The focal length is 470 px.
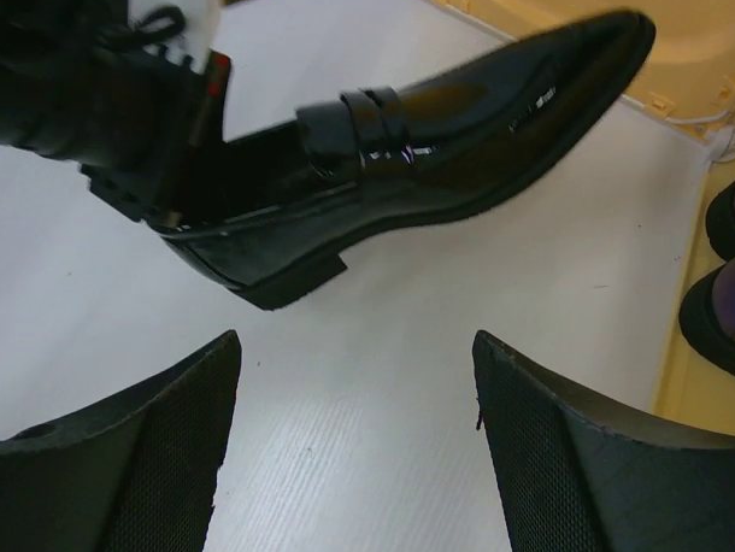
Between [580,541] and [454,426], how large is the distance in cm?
28.1

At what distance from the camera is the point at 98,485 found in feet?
0.222

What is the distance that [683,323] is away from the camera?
0.336 meters

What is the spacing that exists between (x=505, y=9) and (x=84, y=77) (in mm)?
397

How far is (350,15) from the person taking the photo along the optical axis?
54.0cm

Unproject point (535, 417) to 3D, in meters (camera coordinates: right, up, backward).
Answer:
(0.034, -0.028, -0.095)

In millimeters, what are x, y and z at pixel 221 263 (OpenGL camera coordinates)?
(-85, 7, -270)

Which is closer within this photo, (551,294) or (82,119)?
(82,119)

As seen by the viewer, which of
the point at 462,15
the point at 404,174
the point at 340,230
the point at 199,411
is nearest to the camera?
the point at 199,411

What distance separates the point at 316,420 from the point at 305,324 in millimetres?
80

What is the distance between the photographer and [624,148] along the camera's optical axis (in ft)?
1.334

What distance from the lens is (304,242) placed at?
265 millimetres

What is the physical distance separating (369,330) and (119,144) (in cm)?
23.2

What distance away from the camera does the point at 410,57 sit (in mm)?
496

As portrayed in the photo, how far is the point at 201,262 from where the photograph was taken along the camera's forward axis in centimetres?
26.9

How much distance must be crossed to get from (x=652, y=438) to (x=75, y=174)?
61.0 centimetres

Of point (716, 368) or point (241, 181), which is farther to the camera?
point (716, 368)

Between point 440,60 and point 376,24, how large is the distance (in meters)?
0.097

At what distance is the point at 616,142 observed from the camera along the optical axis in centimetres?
41.0

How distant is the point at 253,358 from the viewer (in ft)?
1.309

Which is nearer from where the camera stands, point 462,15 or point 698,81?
point 698,81

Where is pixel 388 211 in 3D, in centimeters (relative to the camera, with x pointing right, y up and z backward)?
(1.1, 3.5, -25.5)

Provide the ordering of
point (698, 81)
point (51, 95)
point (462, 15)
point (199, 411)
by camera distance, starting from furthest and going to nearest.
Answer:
point (462, 15) > point (698, 81) > point (51, 95) > point (199, 411)
